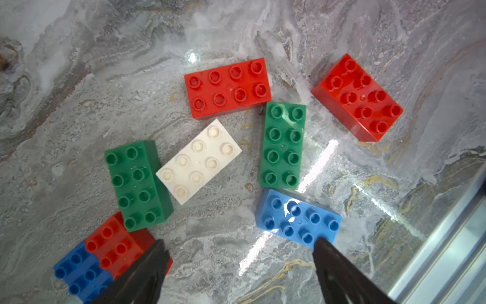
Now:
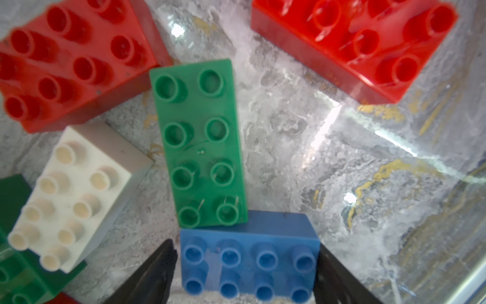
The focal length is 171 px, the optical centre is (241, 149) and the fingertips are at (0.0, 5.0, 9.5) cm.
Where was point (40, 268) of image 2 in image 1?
[170, 196]
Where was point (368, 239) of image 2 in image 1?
[357, 222]
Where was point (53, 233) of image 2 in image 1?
[185, 175]
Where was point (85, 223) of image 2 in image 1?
[205, 172]
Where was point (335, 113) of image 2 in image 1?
[346, 142]
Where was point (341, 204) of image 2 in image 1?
[344, 196]
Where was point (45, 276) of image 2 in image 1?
[165, 205]
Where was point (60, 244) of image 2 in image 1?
[190, 182]
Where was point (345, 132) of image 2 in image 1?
[350, 154]
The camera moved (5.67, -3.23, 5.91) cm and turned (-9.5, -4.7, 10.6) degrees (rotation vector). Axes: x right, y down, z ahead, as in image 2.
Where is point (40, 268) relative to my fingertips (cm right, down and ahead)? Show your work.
Same point in image 1: (170, 196)
Lens distortion: small
Corrected for the turn = (170, 196) rotated by (9.5, 4.7, -10.6) degrees = (195, 176)
Disparity in x = 195 - 40 = 155 px
Pixels from centre = 195 - 241 = -46 px
Depth = (focal length * move right - pixels from centre * move ahead) / disparity = (171 * 5.67 - (-46) * 5.91) / 155 = (969.57 - (-271.86)) / 155 = 1241.43 / 155 = 8.0 cm
Right of the camera ~ -9.5 cm
Down from the camera ~ 5.2 cm
From the fingertips = (right, down, depth) - fingertips = (-9.5, 5.2, 8.0) - (0.0, 5.0, 9.5) = (-9.5, 0.2, -1.5) cm
If I closed now, would that point be between the fingertips? no
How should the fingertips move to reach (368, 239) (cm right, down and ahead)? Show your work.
Same point in image 1: (357, 222)
Lens distortion: small
Corrected for the turn = (357, 222) rotated by (9.5, 4.7, -10.6) degrees = (382, 170)
Disparity in y = 170 - 239 = -69 px
Pixels from centre = 170 - 149 = 21 px
Depth = (focal length * move down - pixels from centre * move ahead) / disparity = (171 * (-3.23) - 21 * 5.91) / (-69) = (-552.33 - 124.11) / (-69) = -676.44 / (-69) = 9.8 cm
Right of the camera ~ 7.3 cm
Down from the camera ~ 4.8 cm
From the fingertips = (right, down, depth) - fingertips = (7.3, 4.8, 9.8) - (0.0, 5.0, 9.5) = (7.3, -0.2, 0.3) cm
If I closed now, would that point be between the fingertips? no
